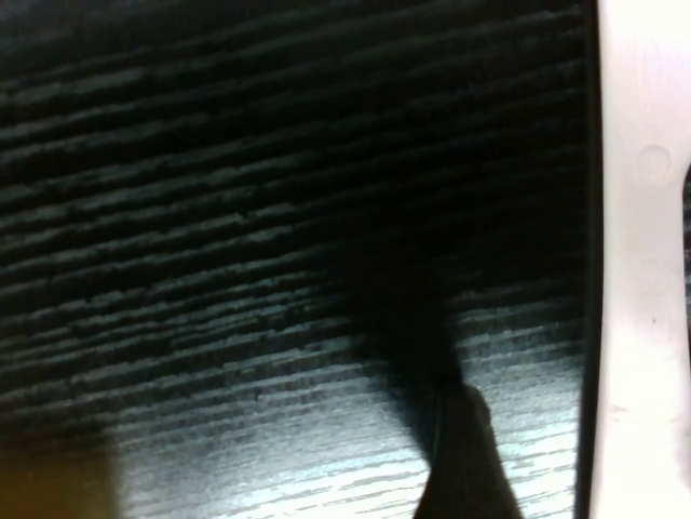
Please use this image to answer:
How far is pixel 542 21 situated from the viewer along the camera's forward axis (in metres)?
0.10

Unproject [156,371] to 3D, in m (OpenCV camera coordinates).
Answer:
(-0.032, 0.018, 0.113)

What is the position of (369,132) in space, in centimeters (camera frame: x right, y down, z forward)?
(0.4, -2.1, 10.2)

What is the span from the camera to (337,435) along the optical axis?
117 mm

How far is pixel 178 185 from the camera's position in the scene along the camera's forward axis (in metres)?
0.10

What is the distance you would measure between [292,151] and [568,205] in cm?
4.6

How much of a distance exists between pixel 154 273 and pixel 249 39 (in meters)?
0.04

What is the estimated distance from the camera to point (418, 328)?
0.11 metres

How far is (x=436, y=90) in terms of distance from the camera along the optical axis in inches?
3.97

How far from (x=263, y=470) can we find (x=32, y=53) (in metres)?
0.08

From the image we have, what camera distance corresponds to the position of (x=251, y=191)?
0.10 m

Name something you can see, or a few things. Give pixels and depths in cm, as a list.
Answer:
- knife [642,271]: 11.9 cm

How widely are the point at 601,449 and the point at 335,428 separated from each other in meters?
0.05

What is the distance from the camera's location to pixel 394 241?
0.11m

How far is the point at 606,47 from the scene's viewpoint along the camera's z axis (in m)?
0.10
